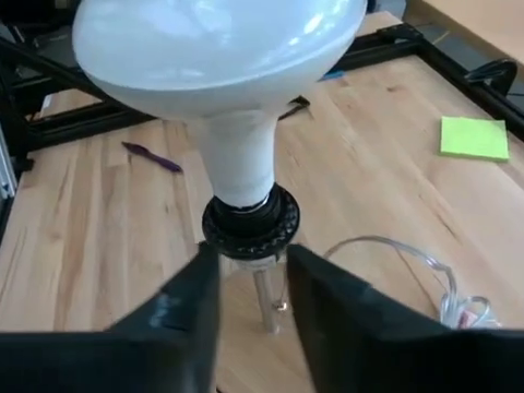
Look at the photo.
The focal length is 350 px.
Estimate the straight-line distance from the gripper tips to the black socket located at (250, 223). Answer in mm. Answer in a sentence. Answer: The gap from the gripper tips to the black socket located at (250, 223) is around 88 millimeters.
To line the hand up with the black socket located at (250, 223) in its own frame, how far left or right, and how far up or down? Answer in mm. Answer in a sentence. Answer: The in-plane displacement from the gripper axis to the black socket located at (250, 223) amounts to 5 millimeters right and 27 millimeters down.
